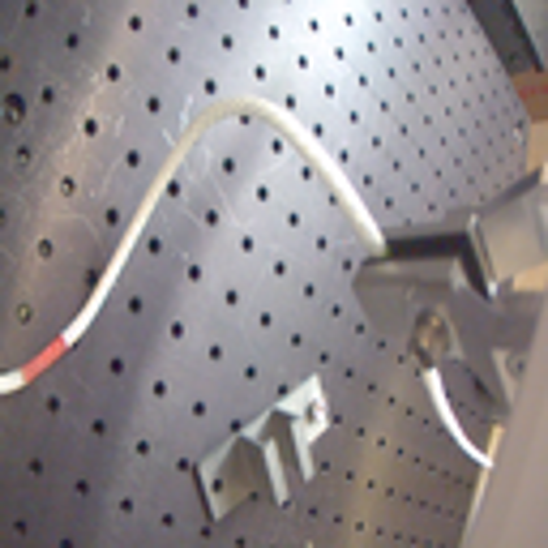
Euclidean the fixture seen at (267, 455)–the point at (357, 327): 0.123m.
depth at the fixture seen at (267, 455): 0.235m.
the point at (366, 254) depth: 0.320m.
Euclidean distance the point at (241, 40) to the point at (203, 473): 0.192m.
